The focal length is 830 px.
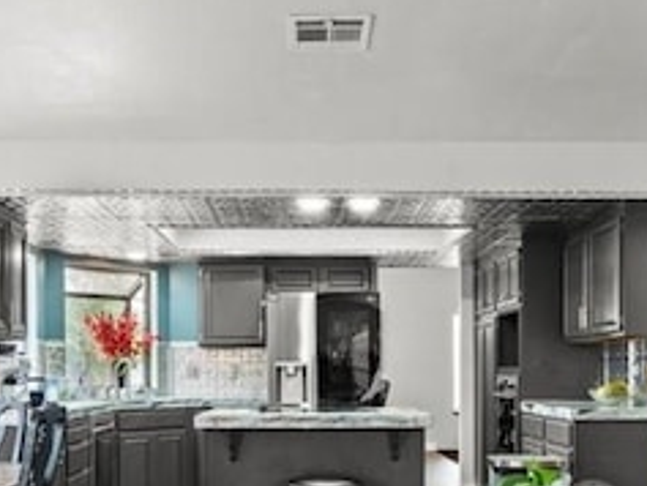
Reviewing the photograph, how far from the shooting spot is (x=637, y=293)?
5.16 m

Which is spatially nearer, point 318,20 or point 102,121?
point 318,20

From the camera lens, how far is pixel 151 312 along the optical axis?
7.78 m

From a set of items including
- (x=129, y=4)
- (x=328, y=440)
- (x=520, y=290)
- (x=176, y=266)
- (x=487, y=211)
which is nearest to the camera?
(x=129, y=4)

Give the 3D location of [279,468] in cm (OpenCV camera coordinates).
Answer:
(-24, 127, 451)

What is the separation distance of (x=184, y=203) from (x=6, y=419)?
5.83 feet

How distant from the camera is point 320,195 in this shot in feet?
16.1

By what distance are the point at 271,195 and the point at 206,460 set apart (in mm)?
1565

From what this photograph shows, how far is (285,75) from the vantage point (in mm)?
3856

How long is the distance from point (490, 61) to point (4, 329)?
11.4 ft

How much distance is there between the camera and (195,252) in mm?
7585

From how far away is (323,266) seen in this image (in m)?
7.69

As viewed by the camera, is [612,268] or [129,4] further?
[612,268]

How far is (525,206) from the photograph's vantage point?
524cm

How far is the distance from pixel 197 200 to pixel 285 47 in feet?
5.60

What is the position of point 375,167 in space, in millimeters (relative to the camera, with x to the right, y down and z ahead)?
(300, -406, 4842)

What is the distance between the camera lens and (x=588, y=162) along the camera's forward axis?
490 centimetres

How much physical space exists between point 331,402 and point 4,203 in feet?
8.50

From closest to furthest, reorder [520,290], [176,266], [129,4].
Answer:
[129,4]
[520,290]
[176,266]

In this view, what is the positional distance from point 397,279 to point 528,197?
20.8 ft

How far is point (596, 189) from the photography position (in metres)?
4.90

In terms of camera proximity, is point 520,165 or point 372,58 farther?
point 520,165

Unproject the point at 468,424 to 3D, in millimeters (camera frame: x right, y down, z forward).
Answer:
(1348, 1694, 7484)
